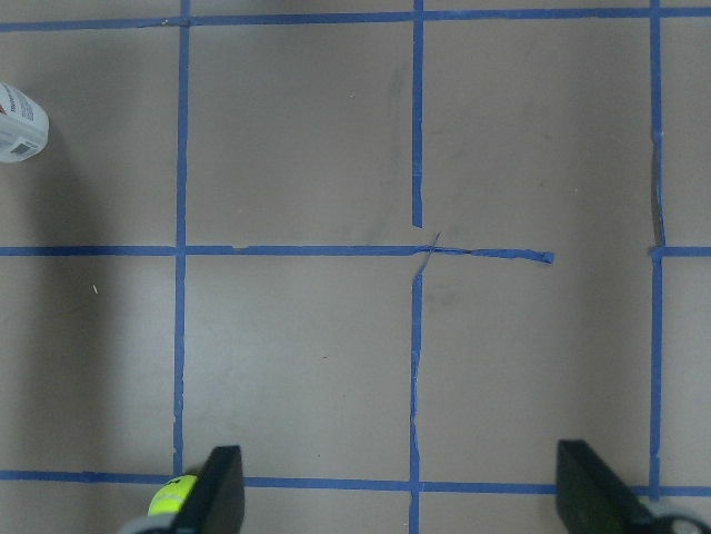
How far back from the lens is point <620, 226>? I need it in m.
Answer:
about 0.514 metres
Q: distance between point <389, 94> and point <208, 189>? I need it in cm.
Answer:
about 21.0 centimetres
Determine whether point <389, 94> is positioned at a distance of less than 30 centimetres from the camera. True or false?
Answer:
false
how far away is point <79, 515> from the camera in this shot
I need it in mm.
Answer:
about 543 millimetres
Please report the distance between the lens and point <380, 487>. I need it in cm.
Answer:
about 52.6 centimetres
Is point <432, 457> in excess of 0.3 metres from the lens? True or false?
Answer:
true
